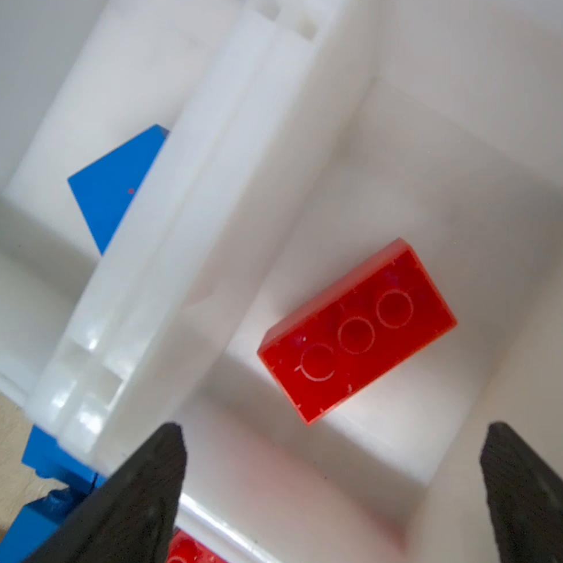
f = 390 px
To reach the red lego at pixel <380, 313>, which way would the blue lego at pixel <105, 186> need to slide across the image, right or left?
right
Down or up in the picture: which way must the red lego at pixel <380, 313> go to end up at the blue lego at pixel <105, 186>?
up
